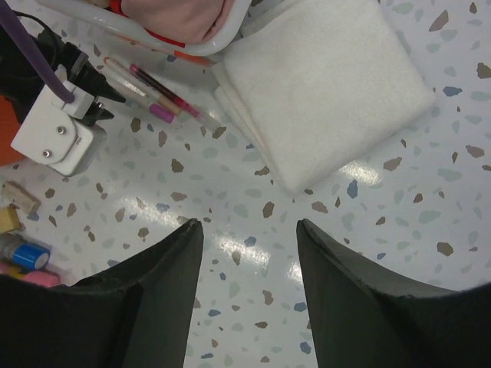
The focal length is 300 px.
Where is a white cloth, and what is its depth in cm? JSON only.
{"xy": [323, 83], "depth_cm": 32.6}
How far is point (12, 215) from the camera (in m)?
0.413
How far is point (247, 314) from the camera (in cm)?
37.8
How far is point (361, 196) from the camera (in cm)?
35.5
